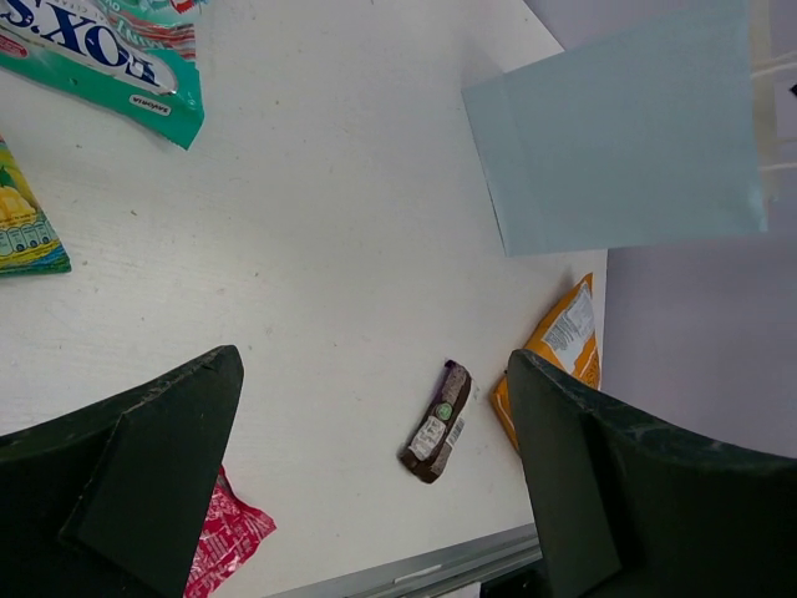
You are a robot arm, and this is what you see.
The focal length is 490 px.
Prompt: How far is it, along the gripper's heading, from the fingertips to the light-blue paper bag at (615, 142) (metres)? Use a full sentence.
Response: For the fingertips to be even with the light-blue paper bag at (615, 142), the arm must advance 0.336 metres.

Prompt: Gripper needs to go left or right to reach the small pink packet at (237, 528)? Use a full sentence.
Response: Relative to my fingers, the small pink packet at (237, 528) is on my left.

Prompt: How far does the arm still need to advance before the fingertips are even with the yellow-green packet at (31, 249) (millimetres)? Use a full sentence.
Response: Counting only the direction the gripper points, the yellow-green packet at (31, 249) is ahead of the jaw tips by 98 millimetres.

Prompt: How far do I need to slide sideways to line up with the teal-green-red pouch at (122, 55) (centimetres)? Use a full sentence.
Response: Relative to the jaws, the side-to-side position of the teal-green-red pouch at (122, 55) is 14.4 centimetres to the left.

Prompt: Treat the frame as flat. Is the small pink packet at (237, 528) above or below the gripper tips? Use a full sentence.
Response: The small pink packet at (237, 528) appears below the gripper tips in the frame.

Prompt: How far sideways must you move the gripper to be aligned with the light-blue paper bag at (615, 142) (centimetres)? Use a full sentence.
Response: The left-right offset of the light-blue paper bag at (615, 142) with respect to the end effector is 22.1 centimetres to the right.

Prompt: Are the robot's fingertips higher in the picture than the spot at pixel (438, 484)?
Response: Yes.

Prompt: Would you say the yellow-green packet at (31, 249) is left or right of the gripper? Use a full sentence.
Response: With respect to the fingers, the yellow-green packet at (31, 249) is located on the left.

